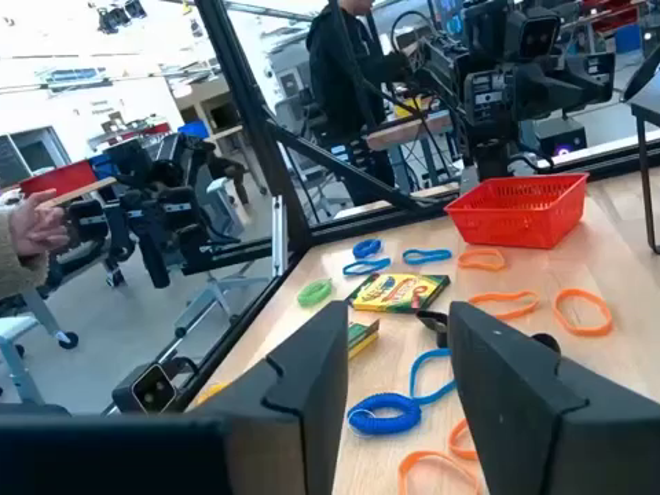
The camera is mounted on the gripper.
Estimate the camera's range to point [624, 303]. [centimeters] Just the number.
37.6
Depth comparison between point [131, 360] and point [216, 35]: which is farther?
point [131, 360]
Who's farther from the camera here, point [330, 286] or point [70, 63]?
point [70, 63]
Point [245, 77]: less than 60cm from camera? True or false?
false
